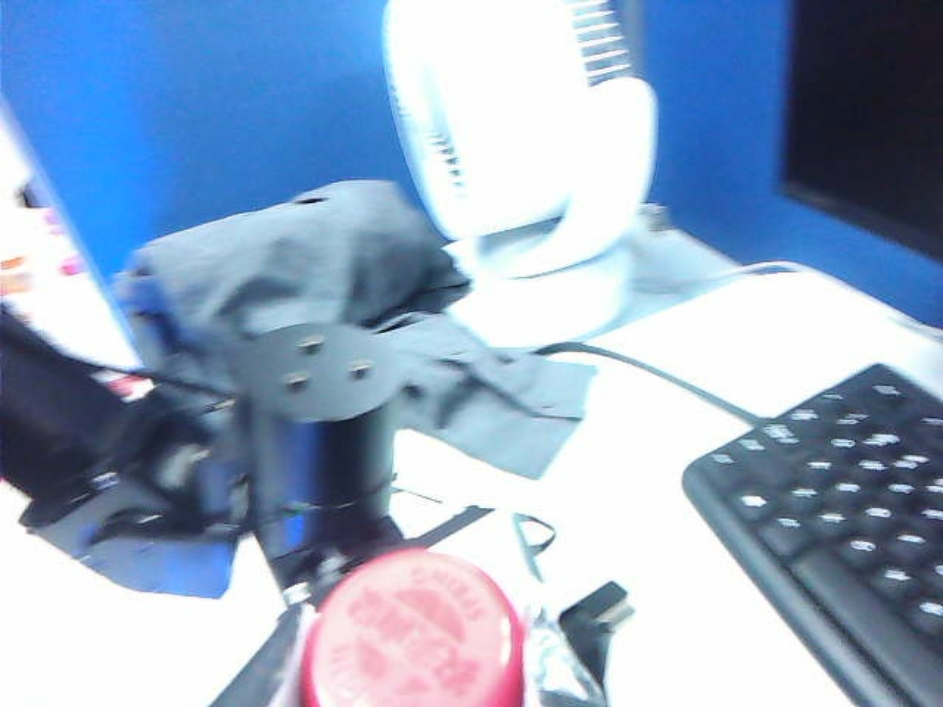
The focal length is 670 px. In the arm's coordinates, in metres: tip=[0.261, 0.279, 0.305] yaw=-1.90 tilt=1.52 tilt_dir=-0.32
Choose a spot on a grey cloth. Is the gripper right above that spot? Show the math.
Grey cloth: at (296, 264)
Going straight down, the gripper lands at: (417, 612)
Offset right in the image ≈ -0.148 m
Offset up in the image ≈ 0.368 m
Image right, in the arm's axes = (cos(yaw), sin(yaw)) = (cos(-1.90), sin(-1.90)) = (-0.323, -0.946)
Image up, in the arm's axes = (-sin(yaw), cos(yaw)) = (0.946, -0.323)
Move = offset right × image right + offset up × image up = -0.148 × (-0.323, -0.946) + 0.368 × (0.946, -0.323) = (0.396, 0.021) m
Goal = tip + move = (0.261, 0.279) + (0.396, 0.021) = (0.657, 0.300) m
Distance to move = √(0.396² + 0.021²) = 0.397 m
Lined up (within 0.02 m)? 0.397 ≥ 0.02, so no
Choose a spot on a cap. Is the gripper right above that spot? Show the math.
Cap: at (411, 637)
Going straight down, the gripper lands at: (417, 612)
Offset right in the image ≈ 0.001 m
Offset up in the image ≈ -0.007 m
Image right, in the arm's axes = (cos(yaw), sin(yaw)) = (cos(-1.90), sin(-1.90)) = (-0.323, -0.946)
Image up, in the arm's axes = (-sin(yaw), cos(yaw)) = (0.946, -0.323)
Move = offset right × image right + offset up × image up = 0.001 × (-0.323, -0.946) + (-0.007) × (0.946, -0.323) = (-0.007, 0.001) m
Goal = tip + move = (0.261, 0.279) + (-0.007, 0.001) = (0.254, 0.280) m
Distance to move = √((-0.007)² + 0.001²) = 0.007 m
Lined up (within 0.02 m)? 0.007 < 0.02, so yes
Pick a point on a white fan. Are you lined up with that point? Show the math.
White fan: at (514, 148)
Going straight down, the gripper lands at: (417, 612)
Offset right in the image ≈ 0.014 m
Offset up in the image ≈ 0.432 m
Image right, in the arm's axes = (cos(yaw), sin(yaw)) = (cos(-1.90), sin(-1.90)) = (-0.323, -0.946)
Image up, in the arm's axes = (-sin(yaw), cos(yaw)) = (0.946, -0.323)
Move = offset right × image right + offset up × image up = 0.014 × (-0.323, -0.946) + 0.432 × (0.946, -0.323) = (0.404, -0.153) m
Goal = tip + move = (0.261, 0.279) + (0.404, -0.153) = (0.665, 0.126) m
Distance to move = √(0.404² + (-0.153)²) = 0.432 m
Lined up (within 0.02 m)? 0.432 ≥ 0.02, so no
